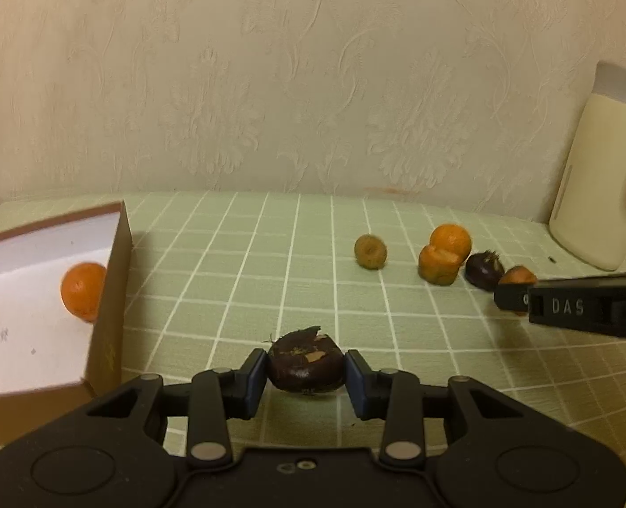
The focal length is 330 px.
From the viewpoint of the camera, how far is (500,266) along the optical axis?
252mm

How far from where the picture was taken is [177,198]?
37.3 centimetres

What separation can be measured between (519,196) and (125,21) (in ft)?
1.97

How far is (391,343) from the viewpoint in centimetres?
20.3

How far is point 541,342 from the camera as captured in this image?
20.3 centimetres

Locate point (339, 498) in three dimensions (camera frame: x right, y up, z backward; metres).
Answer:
(0.005, -0.042, -0.046)

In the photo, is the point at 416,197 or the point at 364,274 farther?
the point at 416,197

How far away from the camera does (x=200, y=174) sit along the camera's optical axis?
42.0 cm

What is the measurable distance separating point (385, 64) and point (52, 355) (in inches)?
17.03

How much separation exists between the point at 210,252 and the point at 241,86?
8.58 inches

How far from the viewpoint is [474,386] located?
0.278 feet

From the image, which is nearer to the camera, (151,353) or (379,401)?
(379,401)

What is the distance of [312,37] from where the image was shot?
0.33 metres

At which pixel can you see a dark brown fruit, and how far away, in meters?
(306, 368), 0.136 meters

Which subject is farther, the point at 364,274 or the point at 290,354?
the point at 364,274

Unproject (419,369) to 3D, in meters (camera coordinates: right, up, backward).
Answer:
(0.065, -0.069, -0.184)

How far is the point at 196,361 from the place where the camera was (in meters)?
0.18

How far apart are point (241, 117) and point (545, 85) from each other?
0.42 metres
